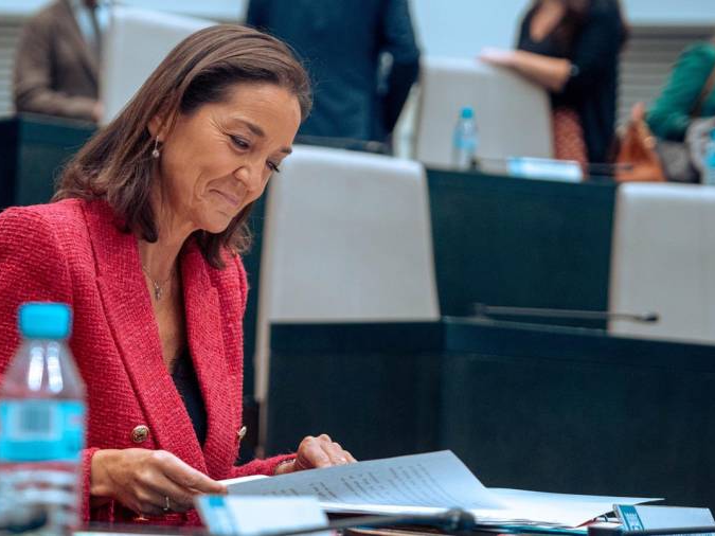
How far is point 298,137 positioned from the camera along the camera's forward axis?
25.3ft

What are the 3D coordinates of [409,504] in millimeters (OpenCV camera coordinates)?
(55, 249, 2630)

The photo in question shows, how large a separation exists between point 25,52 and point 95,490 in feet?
21.6

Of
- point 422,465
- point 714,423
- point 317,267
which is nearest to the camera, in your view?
point 422,465

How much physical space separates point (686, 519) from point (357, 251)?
12.0 ft

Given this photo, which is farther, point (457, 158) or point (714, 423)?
point (457, 158)

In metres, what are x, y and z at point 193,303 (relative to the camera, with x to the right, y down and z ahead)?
(-0.23, 0.05, 3.57)

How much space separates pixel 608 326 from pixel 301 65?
12.0ft

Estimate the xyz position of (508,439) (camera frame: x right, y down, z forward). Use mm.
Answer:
(297, 336, 4898)

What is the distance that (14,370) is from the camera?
1929mm

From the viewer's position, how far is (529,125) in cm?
900

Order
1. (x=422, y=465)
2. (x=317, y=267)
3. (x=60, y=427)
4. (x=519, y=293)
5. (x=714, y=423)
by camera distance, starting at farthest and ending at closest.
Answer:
(x=519, y=293) > (x=317, y=267) > (x=714, y=423) > (x=422, y=465) > (x=60, y=427)

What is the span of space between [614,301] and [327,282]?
0.97m

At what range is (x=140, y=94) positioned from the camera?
3.42m

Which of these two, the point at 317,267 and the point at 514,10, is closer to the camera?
the point at 317,267

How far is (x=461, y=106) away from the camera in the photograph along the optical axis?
8.94 metres

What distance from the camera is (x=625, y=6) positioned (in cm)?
1418

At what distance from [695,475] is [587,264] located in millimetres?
2712

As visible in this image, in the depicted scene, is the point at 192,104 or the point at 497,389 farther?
the point at 497,389

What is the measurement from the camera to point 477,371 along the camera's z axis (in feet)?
16.2

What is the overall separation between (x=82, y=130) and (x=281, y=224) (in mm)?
606

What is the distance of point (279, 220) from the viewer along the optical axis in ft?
20.3

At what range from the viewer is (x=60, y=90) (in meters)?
9.27
